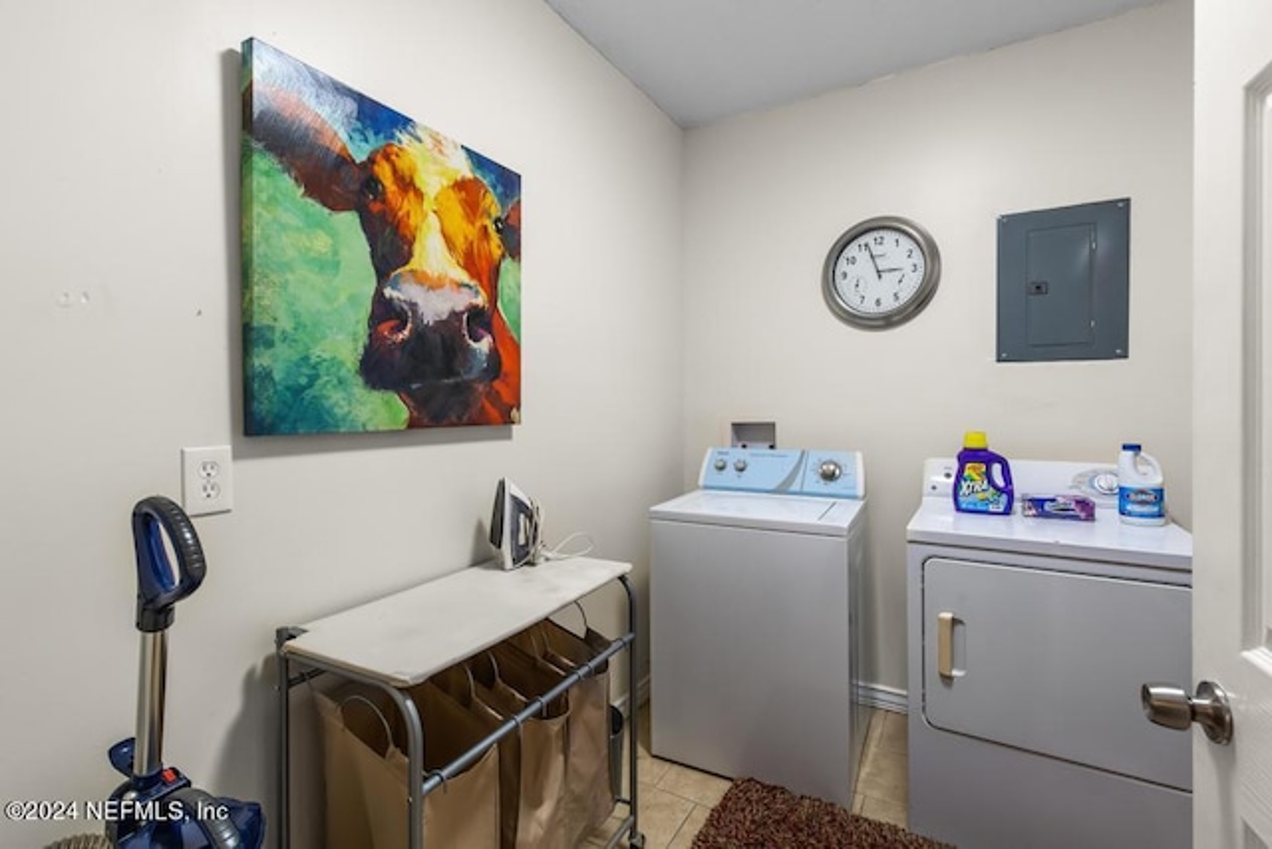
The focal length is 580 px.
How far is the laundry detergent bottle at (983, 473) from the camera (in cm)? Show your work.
Endpoints: (982, 431), (982, 514)
Real size ≈ 28.2 cm
Size in the image = 514 − 431 = 83 px
Depth = focal length × real size ÷ size in the image = 580 × 28.2 ÷ 83 = 197.1 cm
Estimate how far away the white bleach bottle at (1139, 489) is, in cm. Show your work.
Endpoints: (1140, 443), (1140, 525)
Real size ≈ 24.8 cm
Size in the image = 525 − 443 = 82 px
Depth = focal length × real size ÷ size in the image = 580 × 24.8 ÷ 82 = 175.4 cm
